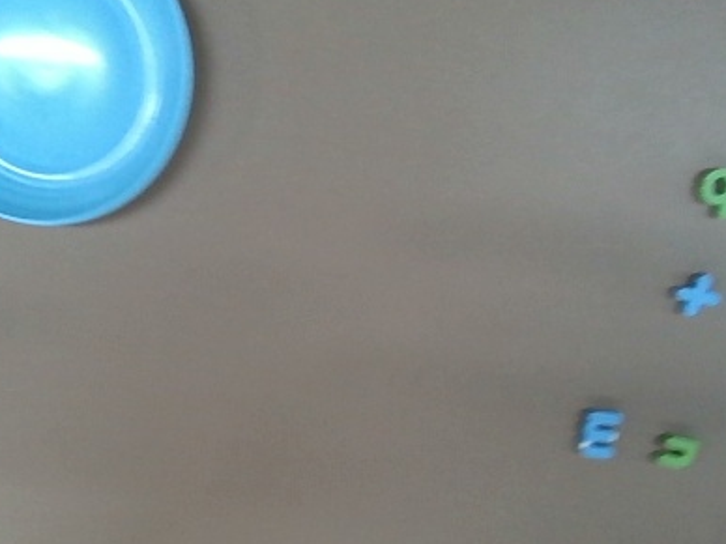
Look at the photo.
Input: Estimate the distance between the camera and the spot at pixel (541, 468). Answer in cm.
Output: 55.9
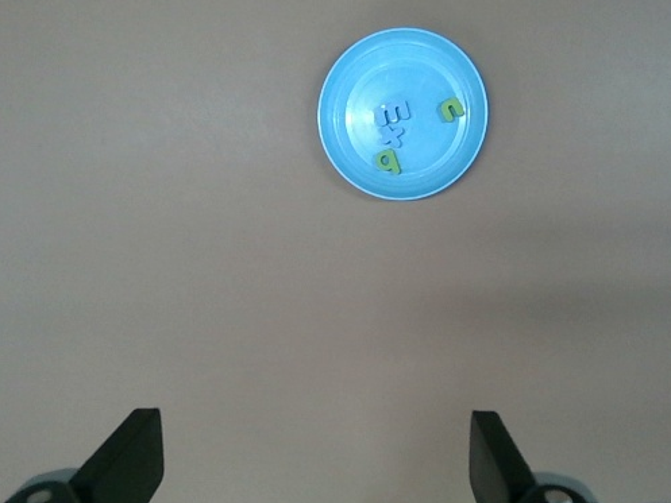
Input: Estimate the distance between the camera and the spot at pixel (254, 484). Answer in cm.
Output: 74.5
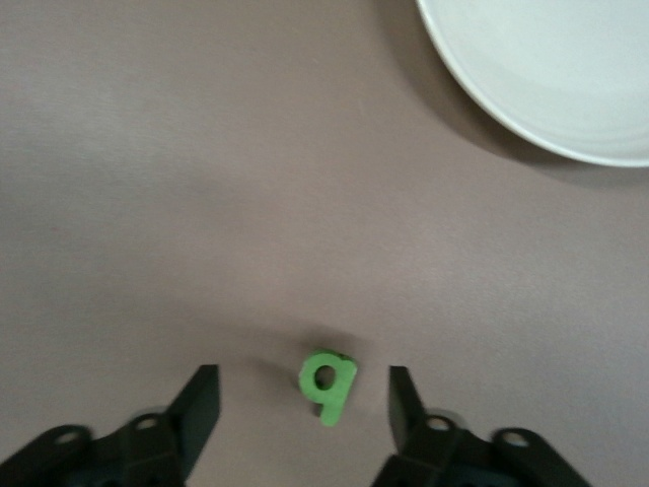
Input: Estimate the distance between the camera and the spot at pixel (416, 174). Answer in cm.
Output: 18.6
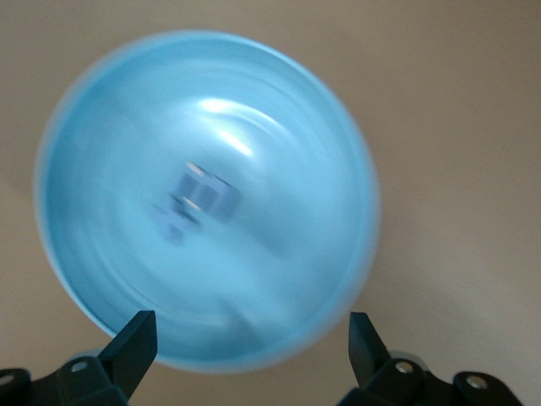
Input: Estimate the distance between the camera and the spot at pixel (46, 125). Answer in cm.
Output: 21.6
